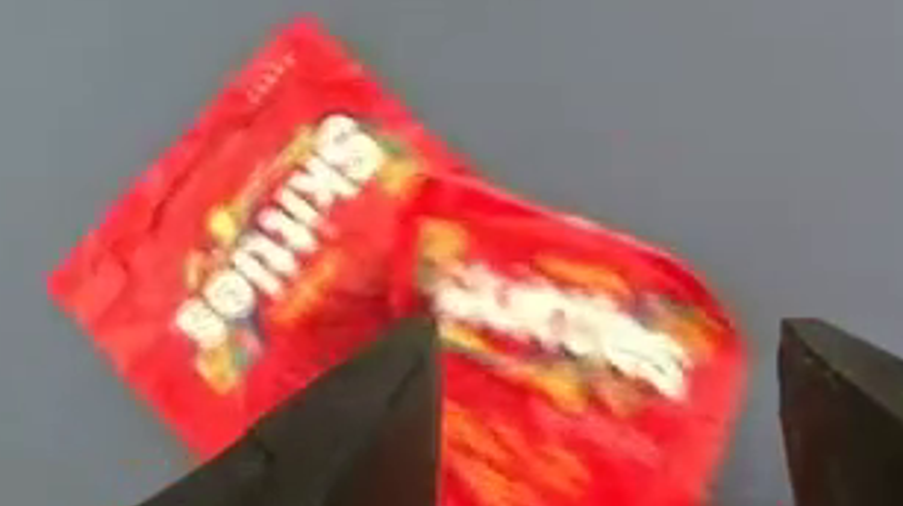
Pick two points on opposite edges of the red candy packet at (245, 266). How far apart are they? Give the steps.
Real span ≈ 8.3 cm
Edge pixels: (131, 384), (401, 106)
Span in pixels = √((401 - 131)² + (384 - 106)²) = 388 px
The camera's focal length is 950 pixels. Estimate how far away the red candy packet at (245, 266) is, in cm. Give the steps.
Distance = focal length × real span / span in pixels = 950 × 8.3 / 388 = 20.3 cm
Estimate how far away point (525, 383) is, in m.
0.184
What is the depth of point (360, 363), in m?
0.091
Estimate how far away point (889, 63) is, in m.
0.209
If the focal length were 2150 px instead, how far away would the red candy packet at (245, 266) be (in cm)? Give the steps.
Distance = focal length × real span / span in pixels = 2150 × 8.3 / 388 = 46.0 cm
